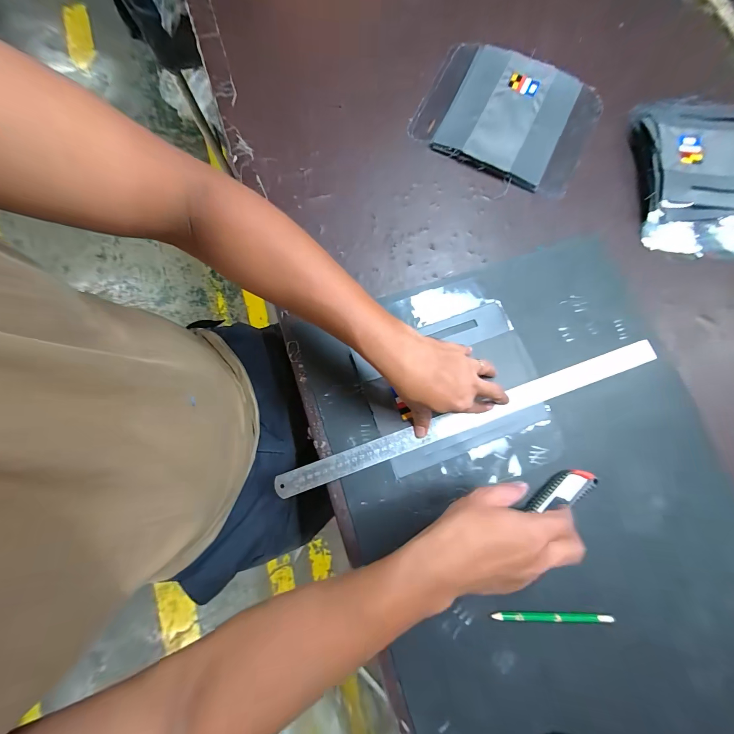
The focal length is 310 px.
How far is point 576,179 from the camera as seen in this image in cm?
48.2

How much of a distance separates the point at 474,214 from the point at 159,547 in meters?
0.570

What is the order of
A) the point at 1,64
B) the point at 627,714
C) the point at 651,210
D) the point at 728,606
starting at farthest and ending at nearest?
the point at 651,210 → the point at 728,606 → the point at 627,714 → the point at 1,64

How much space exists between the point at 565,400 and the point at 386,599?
32.8cm

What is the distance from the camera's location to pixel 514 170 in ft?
1.582

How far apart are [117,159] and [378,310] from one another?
227 mm

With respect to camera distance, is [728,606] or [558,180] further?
[558,180]

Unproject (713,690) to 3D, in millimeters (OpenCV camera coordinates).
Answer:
(385, 360, 345)

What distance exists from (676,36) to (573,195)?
0.412 meters

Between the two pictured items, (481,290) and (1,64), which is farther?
(481,290)

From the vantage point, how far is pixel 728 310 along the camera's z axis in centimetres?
44.7

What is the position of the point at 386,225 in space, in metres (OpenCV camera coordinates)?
(0.030, -0.211, 0.466)

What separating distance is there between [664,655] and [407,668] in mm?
290

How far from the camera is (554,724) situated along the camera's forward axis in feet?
1.108

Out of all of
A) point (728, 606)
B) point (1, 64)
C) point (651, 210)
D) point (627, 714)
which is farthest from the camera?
point (651, 210)

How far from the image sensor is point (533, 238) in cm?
46.1

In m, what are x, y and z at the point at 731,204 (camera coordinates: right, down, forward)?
(0.534, -0.238, 0.455)

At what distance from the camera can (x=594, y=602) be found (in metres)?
0.362

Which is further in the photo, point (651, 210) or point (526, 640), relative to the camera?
point (651, 210)

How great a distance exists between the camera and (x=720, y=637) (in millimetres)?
360

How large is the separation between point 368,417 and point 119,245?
1451 mm

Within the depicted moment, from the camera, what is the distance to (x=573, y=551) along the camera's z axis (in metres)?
0.286

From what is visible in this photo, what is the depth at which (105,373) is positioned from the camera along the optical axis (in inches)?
8.77
